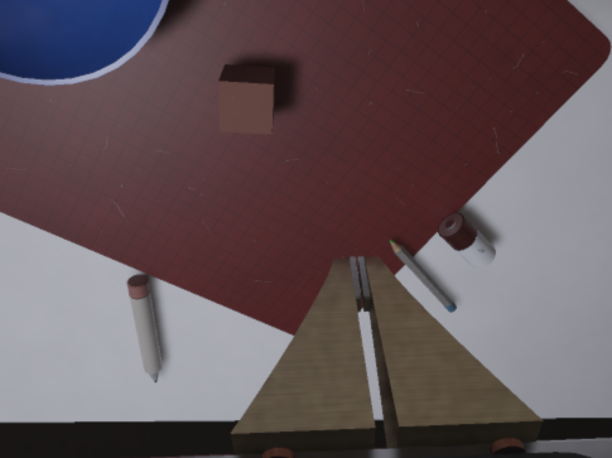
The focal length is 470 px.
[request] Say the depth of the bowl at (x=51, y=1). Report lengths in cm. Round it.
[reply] 30
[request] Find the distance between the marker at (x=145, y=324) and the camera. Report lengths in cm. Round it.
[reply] 45
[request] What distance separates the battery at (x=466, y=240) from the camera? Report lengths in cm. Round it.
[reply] 39
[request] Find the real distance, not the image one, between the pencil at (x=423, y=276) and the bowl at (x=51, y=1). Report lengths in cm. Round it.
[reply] 36
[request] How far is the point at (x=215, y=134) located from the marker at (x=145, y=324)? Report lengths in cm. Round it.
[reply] 20
